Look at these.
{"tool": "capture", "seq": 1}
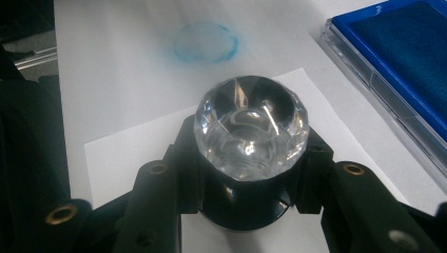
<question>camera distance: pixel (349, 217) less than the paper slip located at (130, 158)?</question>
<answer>yes</answer>
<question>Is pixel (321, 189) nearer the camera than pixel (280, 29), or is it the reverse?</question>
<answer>pixel (321, 189)</answer>
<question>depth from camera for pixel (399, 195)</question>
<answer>0.116 meters</answer>
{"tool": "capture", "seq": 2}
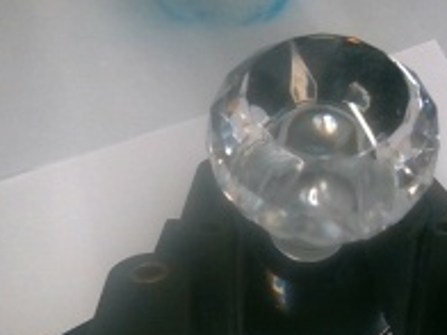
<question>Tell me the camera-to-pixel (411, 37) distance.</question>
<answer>0.161 meters</answer>
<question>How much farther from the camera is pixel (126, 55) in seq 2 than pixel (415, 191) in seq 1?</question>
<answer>0.050 meters</answer>
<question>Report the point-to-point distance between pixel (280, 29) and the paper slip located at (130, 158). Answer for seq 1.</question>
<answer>0.142 meters</answer>
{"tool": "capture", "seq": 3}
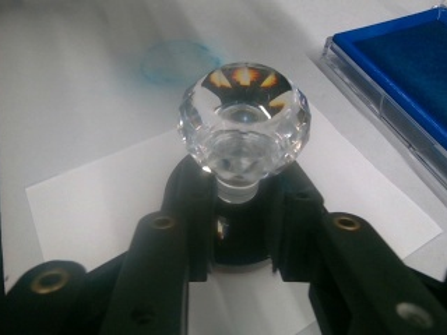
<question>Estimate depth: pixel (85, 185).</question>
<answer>0.135 meters</answer>
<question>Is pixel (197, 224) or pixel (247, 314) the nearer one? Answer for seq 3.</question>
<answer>pixel (197, 224)</answer>
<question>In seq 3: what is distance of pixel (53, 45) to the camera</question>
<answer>0.190 meters</answer>
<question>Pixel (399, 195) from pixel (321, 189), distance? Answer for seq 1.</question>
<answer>0.073 meters</answer>
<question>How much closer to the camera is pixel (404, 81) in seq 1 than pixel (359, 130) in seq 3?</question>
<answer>0.026 meters</answer>
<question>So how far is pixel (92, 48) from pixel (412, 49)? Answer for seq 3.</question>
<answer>0.192 meters</answer>
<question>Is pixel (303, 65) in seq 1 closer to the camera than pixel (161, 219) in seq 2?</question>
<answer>no</answer>
